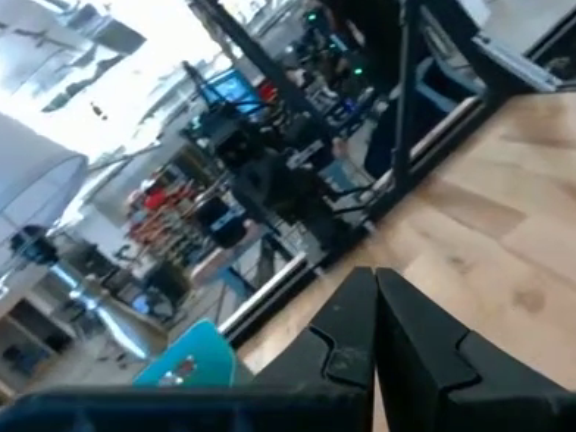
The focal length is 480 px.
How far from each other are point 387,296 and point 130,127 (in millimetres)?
5239

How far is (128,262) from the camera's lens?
17.898 feet

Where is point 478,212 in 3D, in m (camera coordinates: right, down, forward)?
(0.224, -0.004, 0.539)

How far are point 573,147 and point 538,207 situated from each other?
0.093 meters

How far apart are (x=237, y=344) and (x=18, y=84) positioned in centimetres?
493.5

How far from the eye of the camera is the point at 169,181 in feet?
16.989

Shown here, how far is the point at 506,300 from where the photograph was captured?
15.27 inches

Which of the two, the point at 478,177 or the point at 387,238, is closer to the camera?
the point at 478,177

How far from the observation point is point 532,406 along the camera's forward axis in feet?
0.126

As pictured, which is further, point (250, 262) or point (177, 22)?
point (177, 22)

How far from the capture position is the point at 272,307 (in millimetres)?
813

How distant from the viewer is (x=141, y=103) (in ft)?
16.142

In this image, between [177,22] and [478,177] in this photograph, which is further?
[177,22]

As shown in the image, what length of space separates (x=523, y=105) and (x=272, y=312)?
51.7 cm

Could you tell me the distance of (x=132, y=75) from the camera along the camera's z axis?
4.839m

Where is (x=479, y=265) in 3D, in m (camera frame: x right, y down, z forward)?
(0.191, 0.049, 0.457)

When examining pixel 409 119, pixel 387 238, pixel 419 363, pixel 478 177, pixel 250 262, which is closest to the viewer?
pixel 419 363

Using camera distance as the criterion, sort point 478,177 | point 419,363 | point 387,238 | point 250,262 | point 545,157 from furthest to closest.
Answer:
point 250,262 → point 387,238 → point 478,177 → point 545,157 → point 419,363

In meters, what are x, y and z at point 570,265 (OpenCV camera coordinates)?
(0.226, 0.039, 0.358)

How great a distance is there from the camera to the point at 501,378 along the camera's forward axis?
0.059 m

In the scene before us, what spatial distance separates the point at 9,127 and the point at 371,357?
26.57 inches

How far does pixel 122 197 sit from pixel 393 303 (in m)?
5.422

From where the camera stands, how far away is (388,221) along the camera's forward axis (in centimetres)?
73.4
